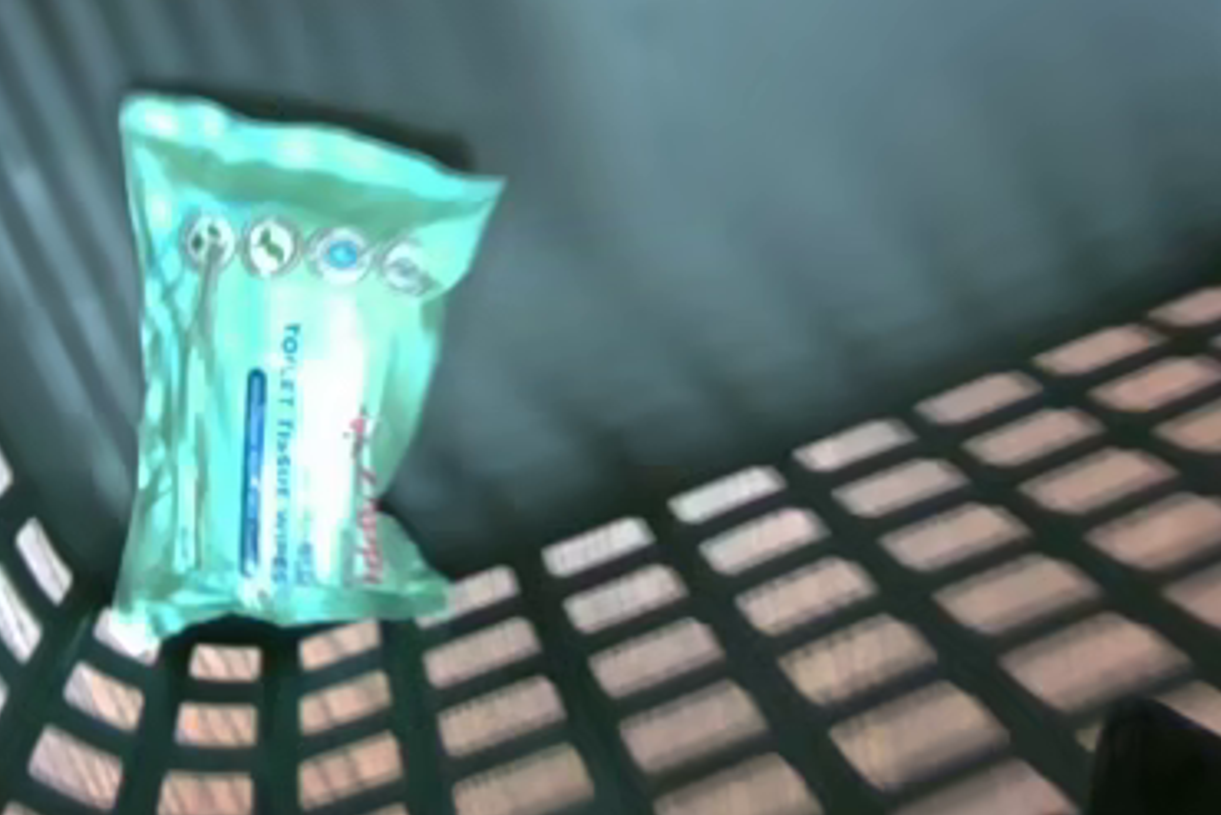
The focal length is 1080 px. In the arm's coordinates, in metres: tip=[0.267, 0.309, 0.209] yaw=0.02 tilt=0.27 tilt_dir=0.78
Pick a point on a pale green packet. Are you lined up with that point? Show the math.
Pale green packet: at (305, 229)
Where the gripper would land: (382, 342)
Offset right in the picture ≈ -0.015 m
Offset up in the picture ≈ 0.025 m
Picture right, in the arm's axes = (cos(yaw), sin(yaw)) = (cos(0.02), sin(0.02)) = (1.000, 0.020)
Picture up, in the arm's axes = (-sin(yaw), cos(yaw)) = (-0.020, 1.000)
Move = offset right × picture right + offset up × picture up = -0.015 × (1.000, 0.020) + 0.025 × (-0.020, 1.000) = (-0.015, 0.025) m
Goal = tip + move = (0.267, 0.309) + (-0.015, 0.025) = (0.252, 0.334) m
Distance to move = √((-0.015)² + 0.025²) = 0.029 m
Lined up (within 0.02 m)? 0.029 ≥ 0.02, so no
